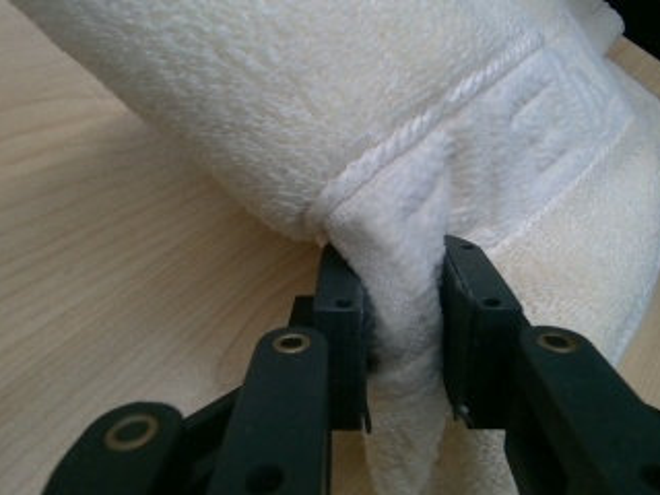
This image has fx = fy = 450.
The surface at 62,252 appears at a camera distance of 14.6cm.
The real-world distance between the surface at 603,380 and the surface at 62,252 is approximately 15.1cm.
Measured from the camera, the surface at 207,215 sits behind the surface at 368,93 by 7.7cm.
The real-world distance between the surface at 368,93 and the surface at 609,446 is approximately 7.0cm.
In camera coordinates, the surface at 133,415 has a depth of 5.9cm.
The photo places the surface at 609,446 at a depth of 4.8cm.
